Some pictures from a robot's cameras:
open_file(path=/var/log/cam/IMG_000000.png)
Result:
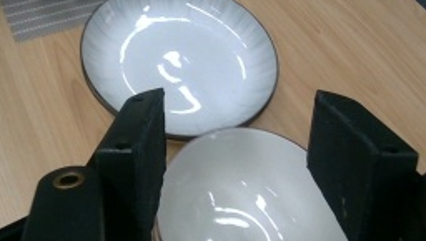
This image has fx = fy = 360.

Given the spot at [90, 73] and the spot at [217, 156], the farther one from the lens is the spot at [90, 73].
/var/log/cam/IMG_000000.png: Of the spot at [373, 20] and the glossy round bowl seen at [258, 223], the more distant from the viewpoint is the spot at [373, 20].
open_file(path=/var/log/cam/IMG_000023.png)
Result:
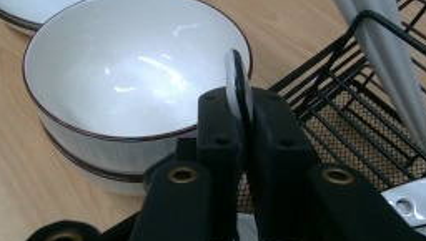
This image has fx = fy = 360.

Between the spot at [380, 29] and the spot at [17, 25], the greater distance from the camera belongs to the spot at [17, 25].
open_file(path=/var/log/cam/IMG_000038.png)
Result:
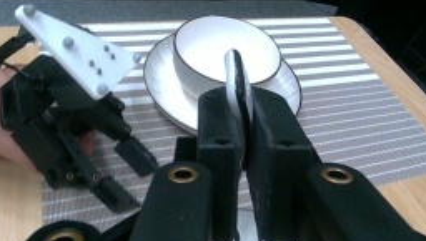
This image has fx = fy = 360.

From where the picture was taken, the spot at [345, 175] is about 7.4 centimeters away.
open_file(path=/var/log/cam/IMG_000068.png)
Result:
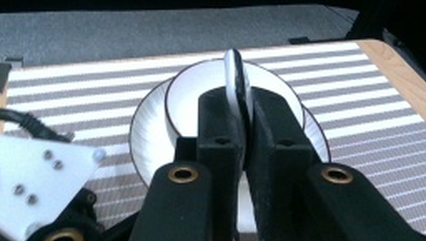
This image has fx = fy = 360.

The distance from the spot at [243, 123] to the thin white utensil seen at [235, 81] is 1.4 centimeters.
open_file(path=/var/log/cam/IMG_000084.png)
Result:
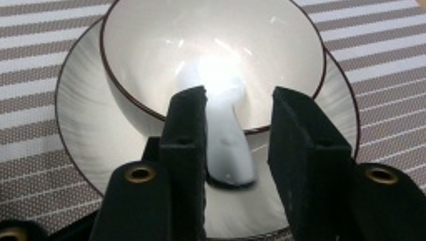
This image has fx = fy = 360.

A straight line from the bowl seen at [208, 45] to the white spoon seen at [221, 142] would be 12.2 centimeters long.
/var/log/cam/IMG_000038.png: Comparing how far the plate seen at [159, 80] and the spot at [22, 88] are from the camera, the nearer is the spot at [22, 88].
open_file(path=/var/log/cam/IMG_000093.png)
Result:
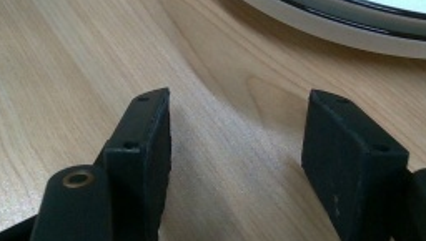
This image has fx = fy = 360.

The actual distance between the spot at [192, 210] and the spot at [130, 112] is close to 3.8 centimeters.
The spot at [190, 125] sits 12.0 centimeters from the camera.
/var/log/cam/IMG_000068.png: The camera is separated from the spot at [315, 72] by 45.9 centimeters.
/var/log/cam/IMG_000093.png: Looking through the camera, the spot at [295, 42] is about 13.9 centimeters away.
